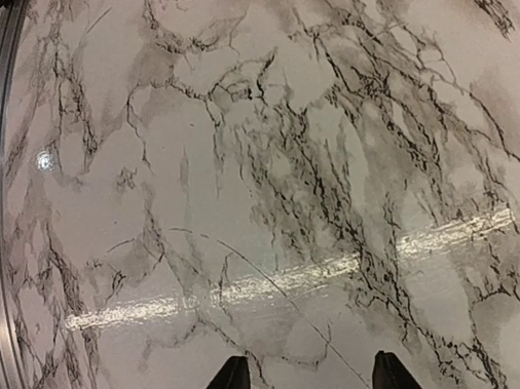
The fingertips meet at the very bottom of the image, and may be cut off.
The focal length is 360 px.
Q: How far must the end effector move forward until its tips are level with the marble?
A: 10.2cm.
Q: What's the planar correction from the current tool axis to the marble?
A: 0.5cm to the left; 2.6cm up.
